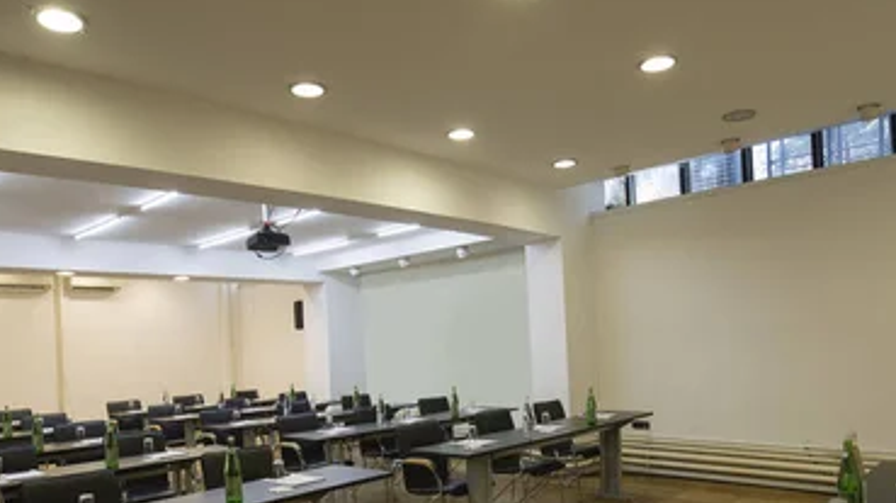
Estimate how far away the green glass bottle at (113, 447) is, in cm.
457.8
